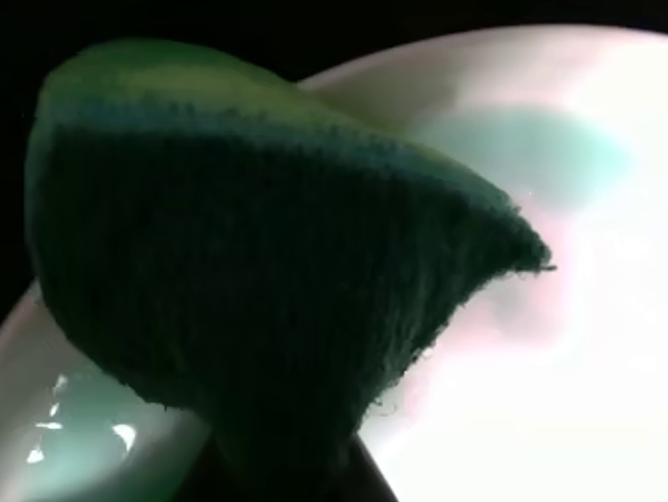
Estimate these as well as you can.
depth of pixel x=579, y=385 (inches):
5
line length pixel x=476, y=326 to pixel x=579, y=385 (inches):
1
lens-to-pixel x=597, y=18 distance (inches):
4
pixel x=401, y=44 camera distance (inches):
4
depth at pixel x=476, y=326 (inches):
5
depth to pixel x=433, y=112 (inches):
4
